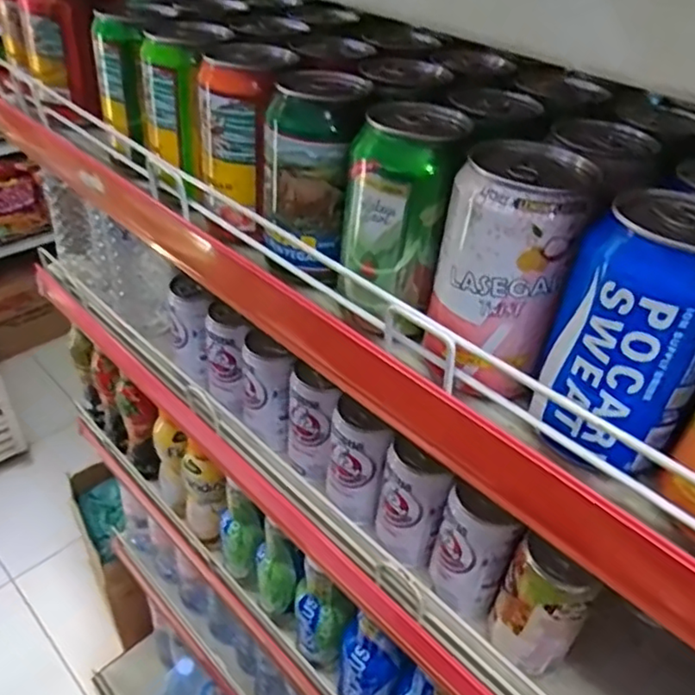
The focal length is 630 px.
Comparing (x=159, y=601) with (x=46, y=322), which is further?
(x=46, y=322)

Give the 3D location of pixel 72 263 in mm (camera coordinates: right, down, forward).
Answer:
(-310, -95, 709)

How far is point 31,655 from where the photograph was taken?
63.83 inches

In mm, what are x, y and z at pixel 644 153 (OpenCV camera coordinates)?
(144, -94, 305)

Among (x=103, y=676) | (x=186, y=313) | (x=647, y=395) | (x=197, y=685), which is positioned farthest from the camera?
(x=103, y=676)

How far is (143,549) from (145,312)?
573 millimetres

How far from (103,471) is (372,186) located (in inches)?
48.22

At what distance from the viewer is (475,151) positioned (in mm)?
292

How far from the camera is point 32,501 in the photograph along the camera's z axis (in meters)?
1.67

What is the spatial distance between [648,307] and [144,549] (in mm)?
1010

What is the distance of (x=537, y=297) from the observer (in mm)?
283

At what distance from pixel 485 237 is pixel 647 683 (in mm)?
335

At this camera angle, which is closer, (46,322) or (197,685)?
(197,685)

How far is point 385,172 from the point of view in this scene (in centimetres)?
31.2

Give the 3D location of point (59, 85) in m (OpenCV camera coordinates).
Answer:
(-0.251, -0.228, 0.548)

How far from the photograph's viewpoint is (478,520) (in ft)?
1.29

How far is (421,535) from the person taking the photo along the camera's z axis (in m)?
0.45

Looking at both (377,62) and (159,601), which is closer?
(377,62)

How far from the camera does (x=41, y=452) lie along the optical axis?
68.31 inches

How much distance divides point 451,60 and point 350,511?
1.098 feet

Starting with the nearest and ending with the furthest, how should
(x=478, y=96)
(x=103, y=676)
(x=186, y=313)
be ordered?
(x=478, y=96)
(x=186, y=313)
(x=103, y=676)

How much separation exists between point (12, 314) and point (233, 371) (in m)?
1.77

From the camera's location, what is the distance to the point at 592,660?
42.8 centimetres
